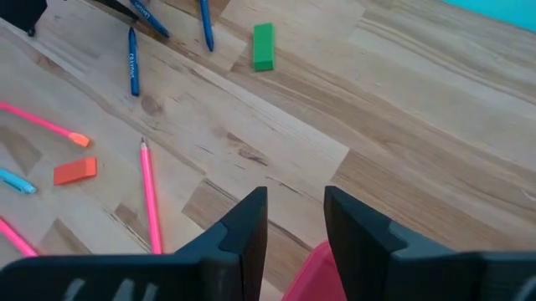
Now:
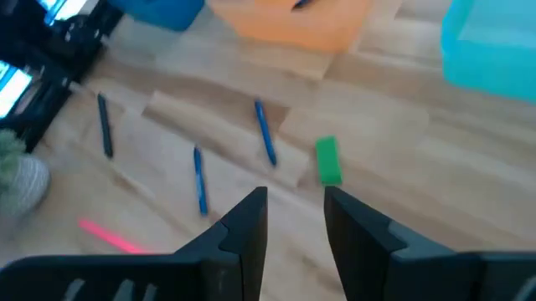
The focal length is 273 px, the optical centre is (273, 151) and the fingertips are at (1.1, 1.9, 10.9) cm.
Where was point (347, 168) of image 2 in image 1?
[280, 55]
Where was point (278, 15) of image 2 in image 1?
out of view
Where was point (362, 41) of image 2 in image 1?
out of view
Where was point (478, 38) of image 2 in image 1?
out of view
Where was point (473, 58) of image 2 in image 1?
out of view
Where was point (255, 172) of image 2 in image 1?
[191, 55]
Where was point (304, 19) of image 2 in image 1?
out of view
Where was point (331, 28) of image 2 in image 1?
out of view
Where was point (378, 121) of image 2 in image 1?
[315, 12]
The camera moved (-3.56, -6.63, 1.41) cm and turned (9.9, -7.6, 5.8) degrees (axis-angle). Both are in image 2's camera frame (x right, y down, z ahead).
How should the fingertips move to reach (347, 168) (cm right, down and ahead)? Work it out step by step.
Match in image 1: (280, 55)
Lens distortion: small
Without the rotation = (280, 55) rotated by (-9.9, 7.6, -5.8) degrees = (308, 103)
Parallax in y = 103 - 168 = -65 px
Pixels from centre = 103 - 151 = -48 px
Depth = (focal length * move down - pixels from centre * move ahead) / parallax = (273 * (-6.63) - (-48) * 1.41) / (-65) = (-1809.99 - (-67.68)) / (-65) = -1742.31 / (-65) = 26.8 cm
Right of the camera = (x - centre x) * depth / focal length = (347 - 273) * 26.8 / 273 = 7.3 cm
Down from the camera = (y - centre y) * depth / focal length = (168 - 151) * 26.8 / 273 = 1.7 cm
Offset = (right, down, depth) - fingertips = (7.3, 1.7, 26.8) - (1.1, 1.9, 10.9) = (6.2, -0.2, 15.9) cm
Between the fingers? no
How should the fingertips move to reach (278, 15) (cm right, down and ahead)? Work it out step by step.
Match in image 1: out of view, so can't triangulate
Estimated depth ≈ 29.7 cm
Right of the camera = (x - centre x) * depth / focal length = (278 - 273) * 29.7 / 273 = 0.5 cm
Down from the camera = (y - centre y) * depth / focal length = (15 - 151) * 29.7 / 273 = -14.8 cm
Offset = (right, down, depth) - fingertips = (0.5, -14.8, 29.7) - (1.1, 1.9, 10.9) = (-0.6, -16.7, 18.8) cm
Between the fingers? no
